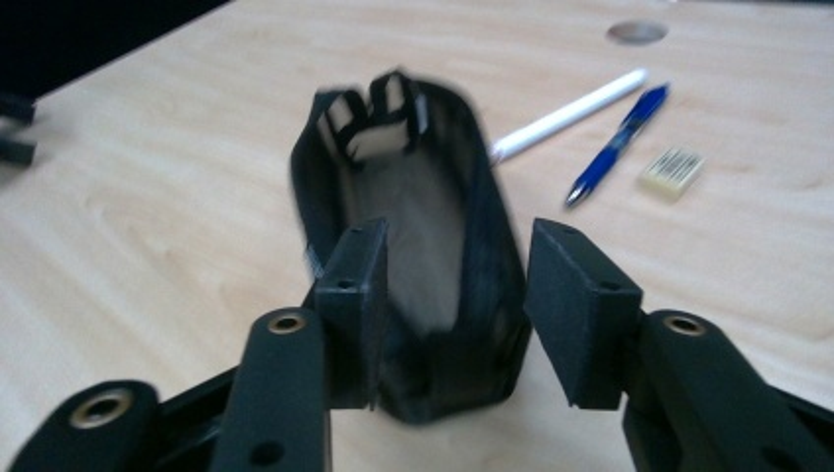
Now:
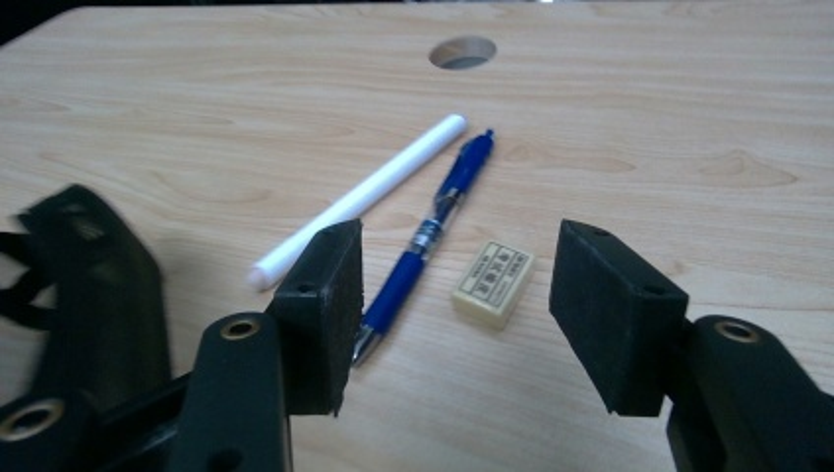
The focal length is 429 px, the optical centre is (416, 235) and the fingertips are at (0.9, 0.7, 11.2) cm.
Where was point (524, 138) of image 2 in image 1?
[691, 95]
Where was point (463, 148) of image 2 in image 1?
[643, 95]
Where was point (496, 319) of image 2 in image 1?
[673, 193]
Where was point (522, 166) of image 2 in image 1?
[689, 112]
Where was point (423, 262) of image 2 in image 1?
[617, 158]
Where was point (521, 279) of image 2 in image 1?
[692, 174]
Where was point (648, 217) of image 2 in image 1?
[796, 152]
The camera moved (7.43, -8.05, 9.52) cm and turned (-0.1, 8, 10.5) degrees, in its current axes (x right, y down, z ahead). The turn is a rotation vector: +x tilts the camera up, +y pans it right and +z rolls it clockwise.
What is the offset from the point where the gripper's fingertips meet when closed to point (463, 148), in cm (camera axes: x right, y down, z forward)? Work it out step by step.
Match in image 1: (643, 95)
Lens distortion: small
With the camera's turn undone = (643, 95) rotated by (0.1, -8, -10.5) degrees = (545, 70)
Shift in x = 545 - 463 = 82 px
Pixels from centre = 545 - 416 = 129 px
Depth = (focal length * move right - pixels from centre * move ahead) / shift = (429 * 7.43 - 129 * 9.52) / 82 = (3187.47 - 1228.08) / 82 = 1959.39 / 82 = 23.9 cm
Right of the camera = (x - centre x) * depth / focal length = (463 - 416) * 23.9 / 429 = 2.6 cm
Down from the camera = (y - centre y) * depth / focal length = (148 - 235) * 23.9 / 429 = -4.8 cm
From the fingertips = (right, down, depth) - fingertips = (2.6, -4.8, 23.9) - (0.9, 0.7, 11.2) = (1.7, -5.5, 12.7) cm
Would the fingertips close on that exact spot? no
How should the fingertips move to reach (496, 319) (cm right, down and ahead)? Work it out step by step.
Match in image 1: (673, 193)
Lens distortion: small
With the camera's turn undone = (673, 193) rotated by (0.1, -8, -10.5) degrees = (587, 157)
Shift in y = 157 - 319 = -162 px
Pixels from centre = 157 - 235 = -78 px
Depth = (focal length * move down - pixels from centre * move ahead) / shift = (429 * (-8.05) - (-78) * 9.52) / (-162) = (-3453.45 - (-742.56)) / (-162) = -2710.89 / (-162) = 16.7 cm
Right of the camera = (x - centre x) * depth / focal length = (496 - 416) * 16.7 / 429 = 3.1 cm
Down from the camera = (y - centre y) * depth / focal length = (319 - 235) * 16.7 / 429 = 3.3 cm
From the fingertips = (right, down, depth) - fingertips = (3.1, 3.3, 16.7) - (0.9, 0.7, 11.2) = (2.2, 2.6, 5.5) cm
Would the fingertips close on that exact spot? no
